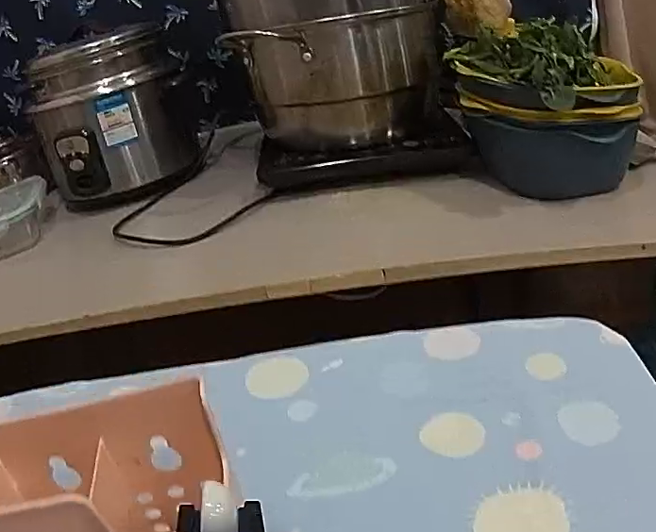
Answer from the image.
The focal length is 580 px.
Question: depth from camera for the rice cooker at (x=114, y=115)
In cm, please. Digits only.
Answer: 78.6

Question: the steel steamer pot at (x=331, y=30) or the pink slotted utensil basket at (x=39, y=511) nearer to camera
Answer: pink slotted utensil basket

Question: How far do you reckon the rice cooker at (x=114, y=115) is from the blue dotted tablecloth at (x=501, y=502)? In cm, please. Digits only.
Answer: 71.0

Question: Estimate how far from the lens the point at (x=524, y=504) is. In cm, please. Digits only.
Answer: 33.5

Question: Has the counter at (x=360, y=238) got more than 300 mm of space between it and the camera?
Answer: Yes

